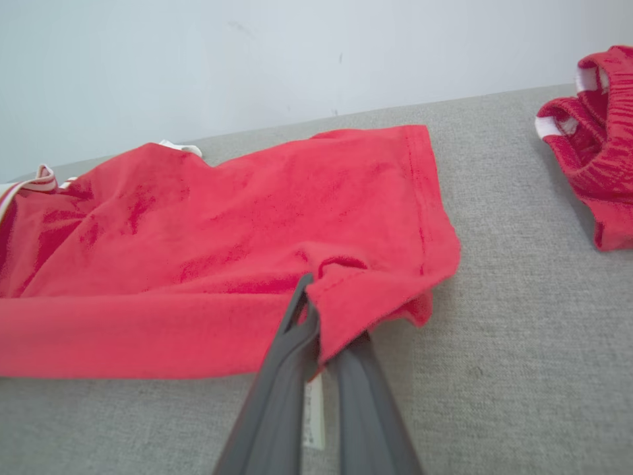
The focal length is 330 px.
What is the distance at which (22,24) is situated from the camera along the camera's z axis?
0.626 metres

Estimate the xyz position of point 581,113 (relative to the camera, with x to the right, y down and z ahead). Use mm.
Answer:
(166, -78, 193)

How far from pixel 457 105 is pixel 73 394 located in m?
0.376

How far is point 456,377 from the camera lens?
137 mm

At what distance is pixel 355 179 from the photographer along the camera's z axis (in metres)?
0.216

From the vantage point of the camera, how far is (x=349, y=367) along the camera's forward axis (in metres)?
0.068

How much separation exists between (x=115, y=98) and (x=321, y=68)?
464 mm

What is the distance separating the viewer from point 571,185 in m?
0.180

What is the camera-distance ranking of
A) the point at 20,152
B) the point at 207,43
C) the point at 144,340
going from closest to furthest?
the point at 144,340
the point at 207,43
the point at 20,152

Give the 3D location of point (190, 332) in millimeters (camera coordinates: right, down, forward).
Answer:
(-55, 42, 145)

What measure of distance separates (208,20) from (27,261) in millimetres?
501

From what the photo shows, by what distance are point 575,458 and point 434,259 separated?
9.3 cm

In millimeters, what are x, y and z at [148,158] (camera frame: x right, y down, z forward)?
(-128, -61, 252)

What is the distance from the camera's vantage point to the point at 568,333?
0.449ft

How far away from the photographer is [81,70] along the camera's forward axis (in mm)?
675

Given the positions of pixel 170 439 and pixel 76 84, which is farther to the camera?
pixel 76 84

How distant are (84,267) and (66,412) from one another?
0.091 meters

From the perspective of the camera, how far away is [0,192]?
0.868 ft

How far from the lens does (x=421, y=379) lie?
0.140 m

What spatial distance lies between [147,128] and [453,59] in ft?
2.155

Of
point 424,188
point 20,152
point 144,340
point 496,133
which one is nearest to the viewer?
point 144,340

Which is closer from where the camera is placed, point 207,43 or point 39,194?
point 39,194
